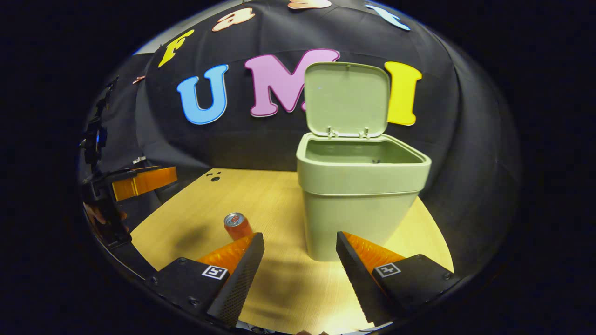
Question: What's the distance from my viewpoint to the wooden desktop at pixel (274, 204)? I need it in cm. Round it. Spell it out.
Answer: fifty-two centimetres

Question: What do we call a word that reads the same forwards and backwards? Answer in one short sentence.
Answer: It is called a palindrome.

Question: I want to know how far the point at (301, 224) is from the camera. I need it in cm. Round it. Spell it out.
Answer: forty-three centimetres

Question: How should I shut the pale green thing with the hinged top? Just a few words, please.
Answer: Gently swing the raised lid down.

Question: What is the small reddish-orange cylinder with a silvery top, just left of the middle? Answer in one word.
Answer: Can

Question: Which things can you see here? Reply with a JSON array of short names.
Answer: ["green bin with open lid", "drink can", "wooden table", "colourful letters", "black cloth backdrop", "gripper fingers"]

